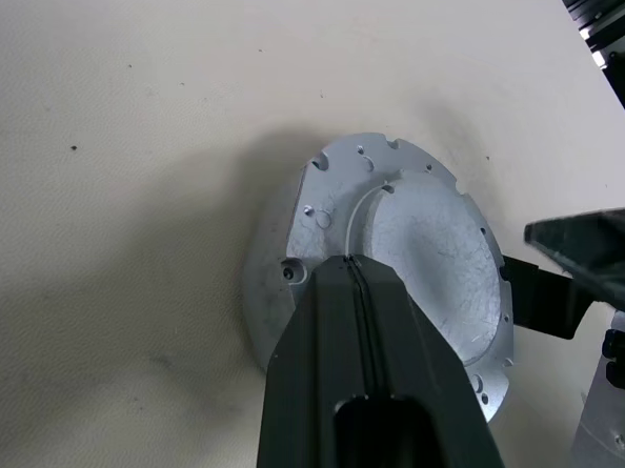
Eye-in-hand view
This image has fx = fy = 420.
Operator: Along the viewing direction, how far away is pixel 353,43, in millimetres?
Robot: Approximately 191mm.
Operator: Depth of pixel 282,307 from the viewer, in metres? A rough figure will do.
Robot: Roughly 0.10m from the viewpoint.
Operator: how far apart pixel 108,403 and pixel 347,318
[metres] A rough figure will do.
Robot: ~0.07m
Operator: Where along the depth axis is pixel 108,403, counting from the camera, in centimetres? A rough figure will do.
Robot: Close to 10cm.
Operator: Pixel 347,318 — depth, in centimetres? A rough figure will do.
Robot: Around 7cm.
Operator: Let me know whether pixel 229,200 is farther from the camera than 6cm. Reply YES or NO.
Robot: YES.
